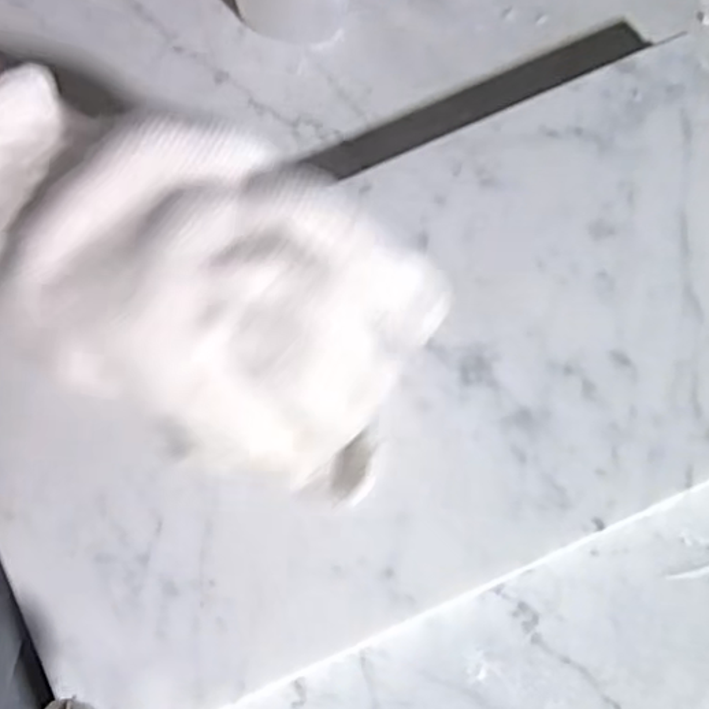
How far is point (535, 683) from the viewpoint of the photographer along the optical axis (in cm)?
28.5

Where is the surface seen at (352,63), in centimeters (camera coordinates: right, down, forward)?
(-0.2, -11.5, 33.6)

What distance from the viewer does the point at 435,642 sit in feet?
0.932

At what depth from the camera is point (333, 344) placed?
0.777 feet

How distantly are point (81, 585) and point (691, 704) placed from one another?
0.216 m

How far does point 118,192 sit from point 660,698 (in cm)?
24.8

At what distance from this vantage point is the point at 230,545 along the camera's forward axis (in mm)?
268

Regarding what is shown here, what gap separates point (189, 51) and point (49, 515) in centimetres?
19.2

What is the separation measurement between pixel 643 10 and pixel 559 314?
142 millimetres

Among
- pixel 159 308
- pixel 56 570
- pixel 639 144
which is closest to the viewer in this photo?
pixel 159 308

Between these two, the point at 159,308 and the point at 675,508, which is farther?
the point at 675,508

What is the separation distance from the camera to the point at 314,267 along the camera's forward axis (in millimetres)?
234

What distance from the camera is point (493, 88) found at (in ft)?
1.089

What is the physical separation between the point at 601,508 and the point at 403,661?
0.087 metres

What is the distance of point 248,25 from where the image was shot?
0.339 metres

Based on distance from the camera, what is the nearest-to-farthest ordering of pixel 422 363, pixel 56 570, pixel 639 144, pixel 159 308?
pixel 159 308 → pixel 56 570 → pixel 422 363 → pixel 639 144

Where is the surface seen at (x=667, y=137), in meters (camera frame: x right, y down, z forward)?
(0.113, -0.078, 0.317)

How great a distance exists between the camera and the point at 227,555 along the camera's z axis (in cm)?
26.7

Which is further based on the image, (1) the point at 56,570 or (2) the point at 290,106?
(2) the point at 290,106

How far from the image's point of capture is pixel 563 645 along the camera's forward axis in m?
0.289

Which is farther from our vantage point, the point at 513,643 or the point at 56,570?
the point at 513,643

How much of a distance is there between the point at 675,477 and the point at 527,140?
0.430ft

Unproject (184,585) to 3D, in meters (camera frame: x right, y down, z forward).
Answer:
(-0.057, 0.078, 0.263)
